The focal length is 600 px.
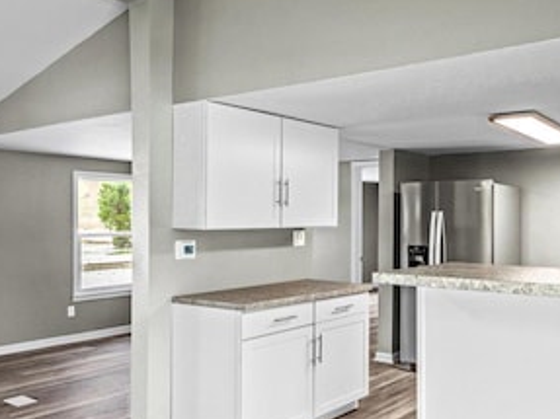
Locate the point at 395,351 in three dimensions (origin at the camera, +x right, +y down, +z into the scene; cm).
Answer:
(111, 136, 554)

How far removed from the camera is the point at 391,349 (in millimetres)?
5571

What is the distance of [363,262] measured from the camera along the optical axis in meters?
9.71

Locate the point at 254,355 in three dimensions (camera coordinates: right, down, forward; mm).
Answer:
(-124, 839, 3476)

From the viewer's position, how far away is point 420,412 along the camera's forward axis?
2.27 metres

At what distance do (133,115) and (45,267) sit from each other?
146 inches

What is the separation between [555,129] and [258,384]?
106 inches

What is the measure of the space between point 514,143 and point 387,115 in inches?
78.0

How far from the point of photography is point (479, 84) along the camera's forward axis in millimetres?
2840

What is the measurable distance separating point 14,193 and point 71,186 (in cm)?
56

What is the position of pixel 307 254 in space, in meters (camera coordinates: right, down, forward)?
(0.23, 0.34, 4.58)

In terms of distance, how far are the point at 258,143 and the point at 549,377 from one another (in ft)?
7.88

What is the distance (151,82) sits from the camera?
3662mm

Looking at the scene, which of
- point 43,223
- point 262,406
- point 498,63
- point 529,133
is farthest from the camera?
point 43,223

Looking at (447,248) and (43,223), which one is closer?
(447,248)

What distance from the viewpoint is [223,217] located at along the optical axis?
12.0ft

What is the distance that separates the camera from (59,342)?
6961 millimetres

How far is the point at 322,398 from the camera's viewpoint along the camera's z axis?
12.8 feet

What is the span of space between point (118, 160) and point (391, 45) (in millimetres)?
5454

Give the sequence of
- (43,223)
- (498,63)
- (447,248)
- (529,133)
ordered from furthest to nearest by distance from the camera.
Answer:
(43,223)
(447,248)
(529,133)
(498,63)

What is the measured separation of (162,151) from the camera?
3.69 meters

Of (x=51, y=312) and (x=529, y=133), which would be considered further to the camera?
(x=51, y=312)
